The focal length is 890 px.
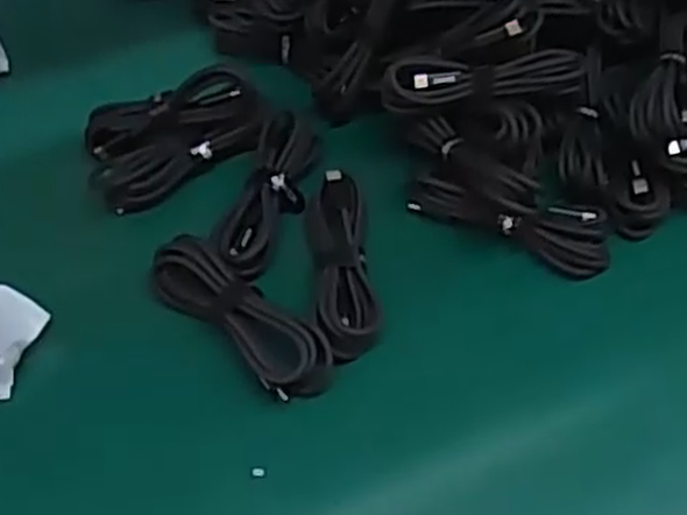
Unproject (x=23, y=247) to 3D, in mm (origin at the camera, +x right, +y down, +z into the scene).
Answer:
(-176, -5, 492)

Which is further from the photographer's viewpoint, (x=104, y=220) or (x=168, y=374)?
(x=104, y=220)

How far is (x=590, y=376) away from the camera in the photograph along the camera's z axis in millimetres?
444

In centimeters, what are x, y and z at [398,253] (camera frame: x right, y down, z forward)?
(3.0, -0.2, 48.2)

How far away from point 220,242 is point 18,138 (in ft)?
0.586

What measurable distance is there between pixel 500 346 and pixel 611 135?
14.9 centimetres

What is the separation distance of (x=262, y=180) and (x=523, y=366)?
6.83 inches

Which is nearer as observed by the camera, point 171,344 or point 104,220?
point 171,344

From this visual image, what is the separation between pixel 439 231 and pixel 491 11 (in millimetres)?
130

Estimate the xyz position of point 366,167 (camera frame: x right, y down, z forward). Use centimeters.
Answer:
(1.3, -5.2, 51.8)

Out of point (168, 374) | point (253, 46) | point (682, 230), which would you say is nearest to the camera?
point (168, 374)

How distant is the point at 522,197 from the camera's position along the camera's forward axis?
0.460m

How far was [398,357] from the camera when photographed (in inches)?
17.74

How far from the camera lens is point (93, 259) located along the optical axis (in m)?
0.484

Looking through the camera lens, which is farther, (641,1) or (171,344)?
(641,1)

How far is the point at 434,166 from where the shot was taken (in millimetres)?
496

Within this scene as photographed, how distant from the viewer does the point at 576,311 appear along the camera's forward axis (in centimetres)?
46.0

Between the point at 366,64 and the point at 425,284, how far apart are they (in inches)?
5.53

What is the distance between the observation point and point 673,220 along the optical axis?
49.5 centimetres

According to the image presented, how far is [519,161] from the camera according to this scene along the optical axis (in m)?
0.489

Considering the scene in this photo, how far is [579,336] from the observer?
453mm

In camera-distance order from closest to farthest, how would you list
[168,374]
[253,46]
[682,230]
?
[168,374] → [682,230] → [253,46]

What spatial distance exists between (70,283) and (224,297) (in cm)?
8.7
